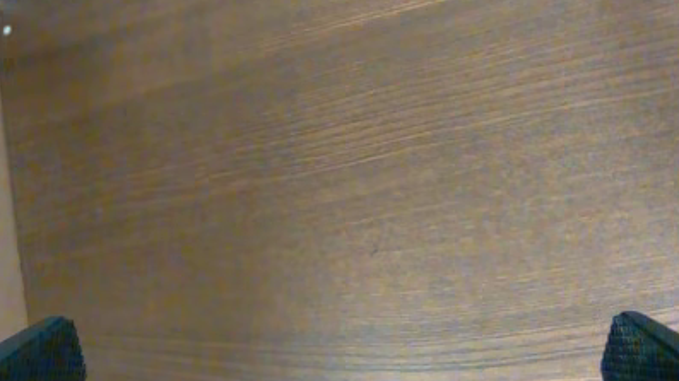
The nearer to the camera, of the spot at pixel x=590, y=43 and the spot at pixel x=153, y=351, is the spot at pixel x=590, y=43.
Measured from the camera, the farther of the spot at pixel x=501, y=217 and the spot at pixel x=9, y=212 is the spot at pixel x=9, y=212.
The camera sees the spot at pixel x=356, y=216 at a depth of 17.2 inches.
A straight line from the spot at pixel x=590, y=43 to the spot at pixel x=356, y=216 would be 8.3 inches long.
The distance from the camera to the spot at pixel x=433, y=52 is 16.3 inches.
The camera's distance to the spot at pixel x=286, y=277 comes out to 18.0 inches.
